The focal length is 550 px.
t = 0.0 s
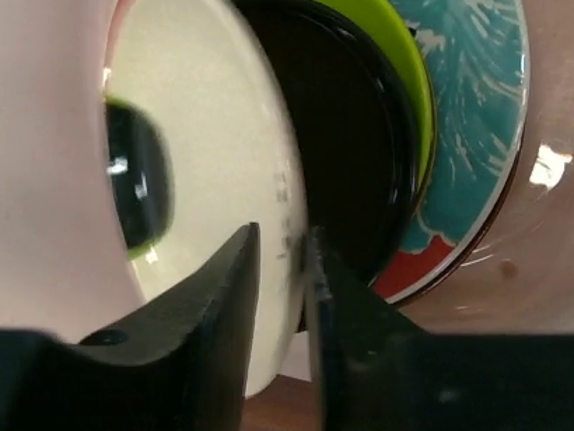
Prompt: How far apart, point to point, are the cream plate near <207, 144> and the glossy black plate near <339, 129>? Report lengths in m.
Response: They're about 0.055 m apart.

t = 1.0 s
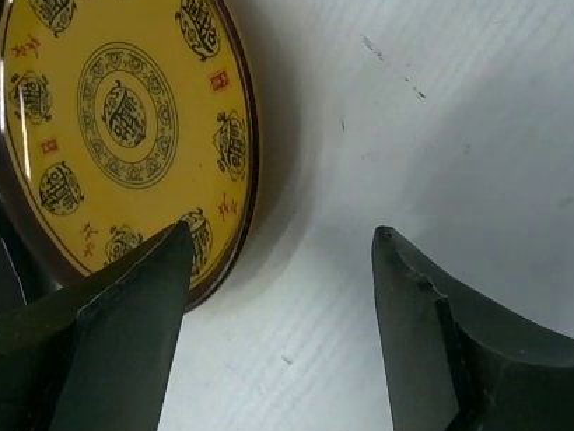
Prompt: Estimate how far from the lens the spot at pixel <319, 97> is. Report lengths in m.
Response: Maybe 0.159 m.

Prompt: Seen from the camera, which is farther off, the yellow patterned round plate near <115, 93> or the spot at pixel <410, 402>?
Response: The yellow patterned round plate near <115, 93>, it's more distant.

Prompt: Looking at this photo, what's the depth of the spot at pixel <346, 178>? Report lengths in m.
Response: About 0.162 m.

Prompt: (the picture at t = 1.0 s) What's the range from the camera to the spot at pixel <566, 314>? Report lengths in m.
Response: Depth: 0.137 m.

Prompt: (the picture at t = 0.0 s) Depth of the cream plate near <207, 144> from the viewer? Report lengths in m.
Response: The camera is 0.198 m from the cream plate near <207, 144>.

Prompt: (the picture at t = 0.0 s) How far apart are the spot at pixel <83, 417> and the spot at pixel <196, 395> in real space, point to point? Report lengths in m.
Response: ~0.024 m

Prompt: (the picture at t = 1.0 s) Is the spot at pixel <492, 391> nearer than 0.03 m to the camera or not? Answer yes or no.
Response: no

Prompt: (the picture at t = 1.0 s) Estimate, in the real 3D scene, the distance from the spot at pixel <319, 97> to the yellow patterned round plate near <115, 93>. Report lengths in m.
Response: The distance is about 0.086 m.

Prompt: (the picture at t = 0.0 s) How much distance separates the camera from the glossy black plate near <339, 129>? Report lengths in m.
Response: Approximately 0.219 m.

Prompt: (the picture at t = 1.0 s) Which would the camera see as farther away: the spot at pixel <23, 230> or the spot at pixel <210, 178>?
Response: That would be the spot at pixel <23, 230>.

